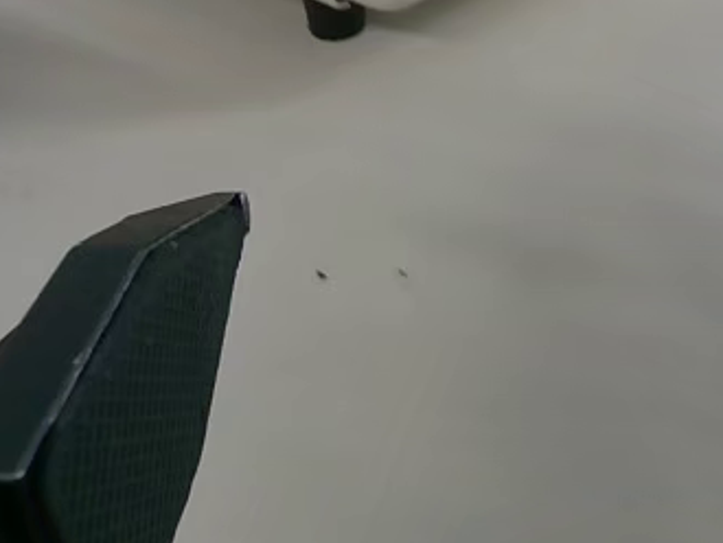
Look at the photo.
depth reading for the surface at x=99, y=301 (cm) = 7.2
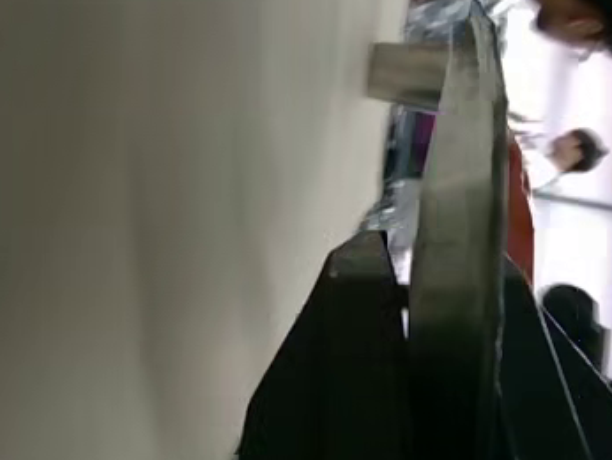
depth reading for the surface at x=552, y=397 (cm) = 6.1
